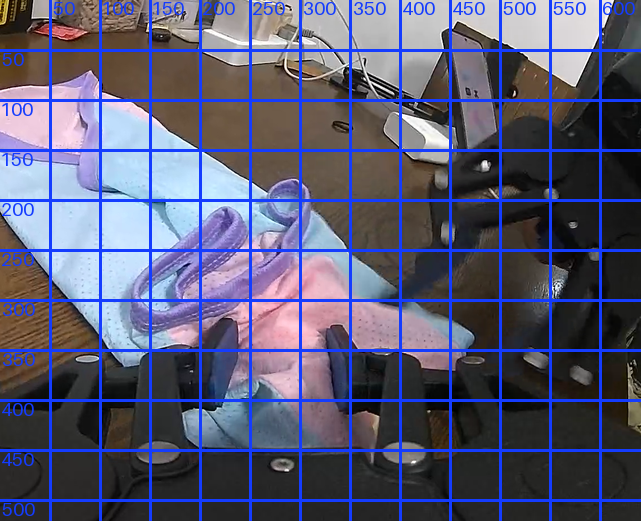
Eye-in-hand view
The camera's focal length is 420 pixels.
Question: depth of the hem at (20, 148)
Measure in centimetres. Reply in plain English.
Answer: The depth is 19.8 centimeters.

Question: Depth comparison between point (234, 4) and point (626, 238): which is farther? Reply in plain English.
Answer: Point (234, 4) is the farther one.

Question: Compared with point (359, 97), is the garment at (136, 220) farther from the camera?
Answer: nope

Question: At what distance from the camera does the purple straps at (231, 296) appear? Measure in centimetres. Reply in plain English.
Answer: About 15.8 centimeters from the camera.

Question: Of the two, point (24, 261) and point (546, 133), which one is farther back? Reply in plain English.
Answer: Looks like point (546, 133).

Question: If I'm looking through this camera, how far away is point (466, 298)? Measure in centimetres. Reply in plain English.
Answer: It's about 26.7 centimeters away.

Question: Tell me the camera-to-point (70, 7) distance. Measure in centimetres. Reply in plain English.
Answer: 41.0 centimeters or so.

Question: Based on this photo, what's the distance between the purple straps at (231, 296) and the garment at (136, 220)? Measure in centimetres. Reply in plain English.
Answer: That's roughly 7.6 centimeters.

